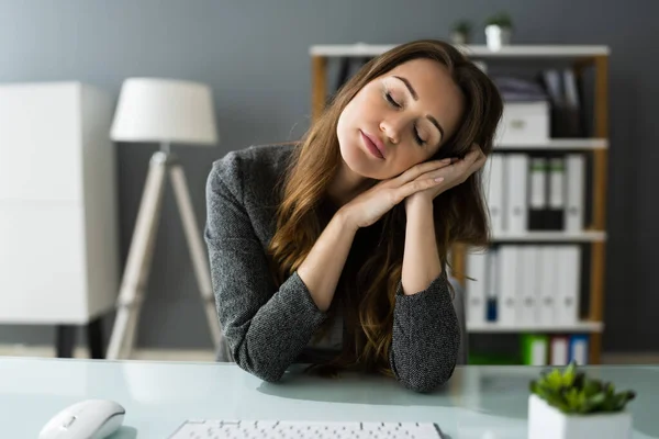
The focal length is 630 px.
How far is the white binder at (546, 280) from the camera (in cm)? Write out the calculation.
Opposite edges: (548, 245), (546, 325)
Actual span ≈ 34.7 cm
Apparent span = √((548 - 546)² + (325 - 245)²) = 80 px
Depth = focal length · actual span / apparent span = 630 · 34.7 / 80 = 273.3 cm
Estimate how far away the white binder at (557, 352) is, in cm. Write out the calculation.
Opposite edges: (559, 335), (558, 365)
Actual span ≈ 13.2 cm
Apparent span = √((559 - 558)² + (365 - 335)²) = 30 px
Depth = focal length · actual span / apparent span = 630 · 13.2 / 30 = 277.2 cm
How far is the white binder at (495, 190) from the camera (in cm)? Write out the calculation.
Opposite edges: (493, 154), (492, 237)
Actual span ≈ 35.7 cm
Apparent span = √((493 - 492)² + (237 - 154)²) = 83 px
Depth = focal length · actual span / apparent span = 630 · 35.7 / 83 = 271.0 cm
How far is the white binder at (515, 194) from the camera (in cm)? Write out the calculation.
Opposite edges: (516, 154), (516, 234)
Actual span ≈ 34.4 cm
Apparent span = 234 - 154 = 80 px
Depth = focal length · actual span / apparent span = 630 · 34.4 / 80 = 270.9 cm
